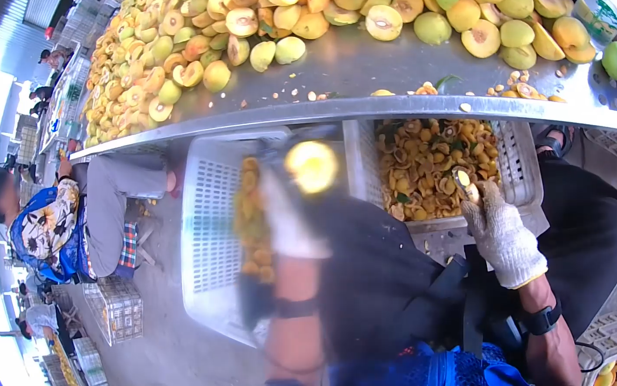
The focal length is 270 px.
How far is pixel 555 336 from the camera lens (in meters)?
0.19

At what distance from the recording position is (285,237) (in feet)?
0.88

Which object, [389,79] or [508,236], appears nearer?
[508,236]

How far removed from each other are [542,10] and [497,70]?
0.455ft

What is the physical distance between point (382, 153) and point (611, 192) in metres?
0.56

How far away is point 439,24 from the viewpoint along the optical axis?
1.000ft

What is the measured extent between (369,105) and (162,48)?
0.50m

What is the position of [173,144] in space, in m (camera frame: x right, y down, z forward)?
(-0.687, -0.233, 1.205)

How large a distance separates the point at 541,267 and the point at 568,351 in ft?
0.45

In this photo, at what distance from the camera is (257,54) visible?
0.43 meters

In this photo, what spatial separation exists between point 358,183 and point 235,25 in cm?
38.5

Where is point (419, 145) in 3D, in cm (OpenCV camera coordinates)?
(28.5, -12.3, 64.3)

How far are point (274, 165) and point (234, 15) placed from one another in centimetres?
35.3

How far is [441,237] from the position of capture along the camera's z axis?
0.65 metres

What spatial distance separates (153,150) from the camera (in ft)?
3.84

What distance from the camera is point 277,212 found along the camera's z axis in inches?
10.41

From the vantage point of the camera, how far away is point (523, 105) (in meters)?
0.23

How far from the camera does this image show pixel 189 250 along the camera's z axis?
70.7 cm

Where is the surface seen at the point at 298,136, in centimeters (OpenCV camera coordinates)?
(-1.1, -5.9, 27.7)
